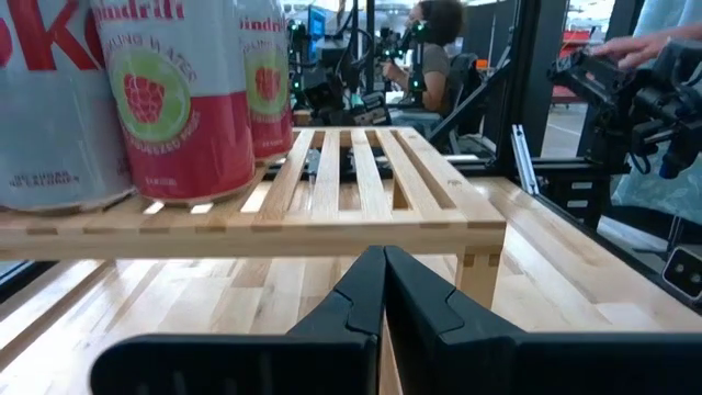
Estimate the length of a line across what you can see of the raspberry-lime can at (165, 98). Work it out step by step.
Actual span ≈ 6.0 cm
Edge pixels: (118, 105), (245, 87)
Span in pixels = √((245 - 118)² + (105 - 87)²) = 128 px
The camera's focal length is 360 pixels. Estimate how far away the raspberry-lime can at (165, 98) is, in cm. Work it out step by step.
Distance from the camera = focal length · actual span / span in pixels = 360 · 6.0 / 128 = 16.9 cm
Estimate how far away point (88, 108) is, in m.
0.170
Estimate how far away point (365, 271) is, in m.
0.085
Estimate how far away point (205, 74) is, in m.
0.167
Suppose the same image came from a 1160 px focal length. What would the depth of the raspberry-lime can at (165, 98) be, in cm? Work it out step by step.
Distance from the camera = focal length · actual span / span in pixels = 1160 · 6.0 / 128 = 54.4 cm
